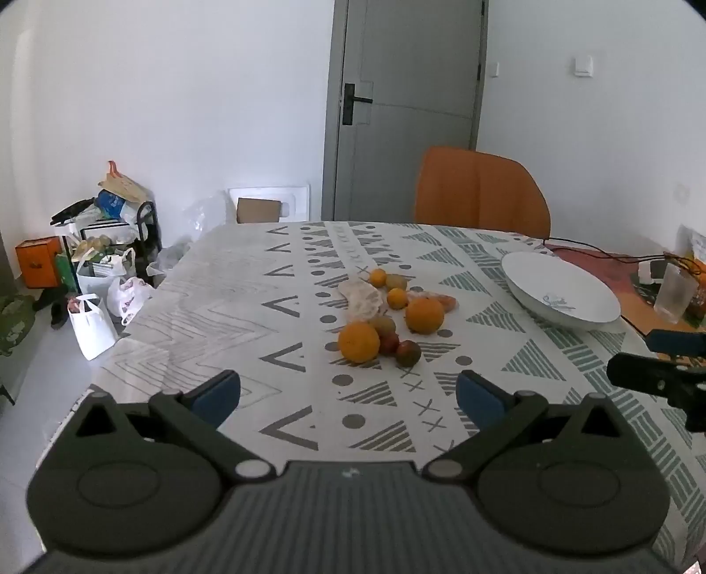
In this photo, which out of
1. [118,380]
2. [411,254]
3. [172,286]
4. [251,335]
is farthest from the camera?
[411,254]

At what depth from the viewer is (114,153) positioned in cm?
142.5

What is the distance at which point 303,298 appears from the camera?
1.288 feet

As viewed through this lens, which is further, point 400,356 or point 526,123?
point 526,123

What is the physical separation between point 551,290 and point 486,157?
0.636 m

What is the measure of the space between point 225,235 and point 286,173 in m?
1.265

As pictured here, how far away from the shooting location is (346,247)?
536 millimetres

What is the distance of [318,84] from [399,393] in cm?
169.5

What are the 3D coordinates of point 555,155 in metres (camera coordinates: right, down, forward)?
(0.857, -0.582, 1.087)

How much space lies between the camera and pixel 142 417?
7.6cm

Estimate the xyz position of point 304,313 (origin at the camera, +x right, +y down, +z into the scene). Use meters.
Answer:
(-0.052, 0.021, 0.368)

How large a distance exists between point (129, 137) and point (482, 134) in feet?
6.724

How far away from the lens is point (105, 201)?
4.503 feet

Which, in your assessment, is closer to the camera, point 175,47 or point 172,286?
point 172,286

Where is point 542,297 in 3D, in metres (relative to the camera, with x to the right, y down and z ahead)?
(0.287, 0.004, 0.432)

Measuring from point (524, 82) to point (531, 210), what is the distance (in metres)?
0.854

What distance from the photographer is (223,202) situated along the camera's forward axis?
1.563m

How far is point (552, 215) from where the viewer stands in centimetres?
116.5

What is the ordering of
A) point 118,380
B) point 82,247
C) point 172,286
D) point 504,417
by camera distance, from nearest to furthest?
point 504,417 → point 118,380 → point 172,286 → point 82,247

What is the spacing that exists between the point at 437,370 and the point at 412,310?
7.4 cm

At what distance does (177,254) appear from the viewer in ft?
5.244

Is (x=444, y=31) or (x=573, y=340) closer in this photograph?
(x=573, y=340)

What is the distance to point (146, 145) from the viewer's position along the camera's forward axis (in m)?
1.454
